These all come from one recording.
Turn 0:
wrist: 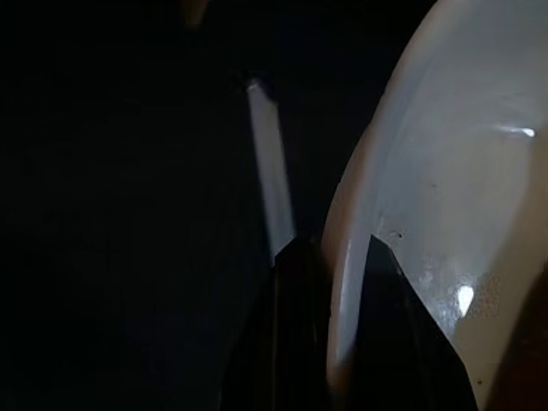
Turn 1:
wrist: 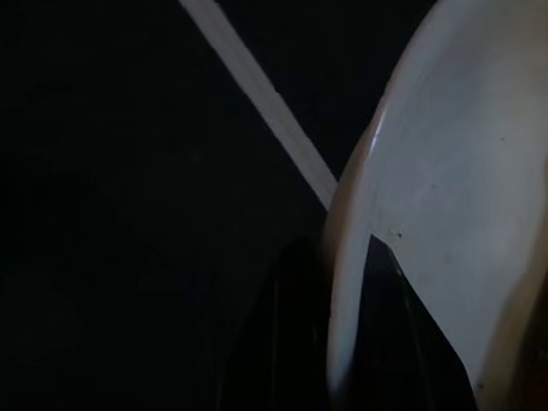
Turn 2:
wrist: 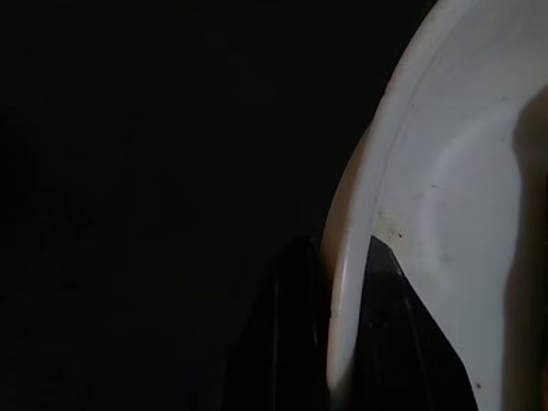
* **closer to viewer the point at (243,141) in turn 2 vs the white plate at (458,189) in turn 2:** The white plate at (458,189) in turn 2.
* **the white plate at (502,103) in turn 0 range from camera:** 130 millimeters.
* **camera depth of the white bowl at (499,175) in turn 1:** 132 millimeters.
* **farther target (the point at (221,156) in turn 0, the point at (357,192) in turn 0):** The point at (221,156) in turn 0.
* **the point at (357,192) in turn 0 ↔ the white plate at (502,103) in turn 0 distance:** 71 millimeters.
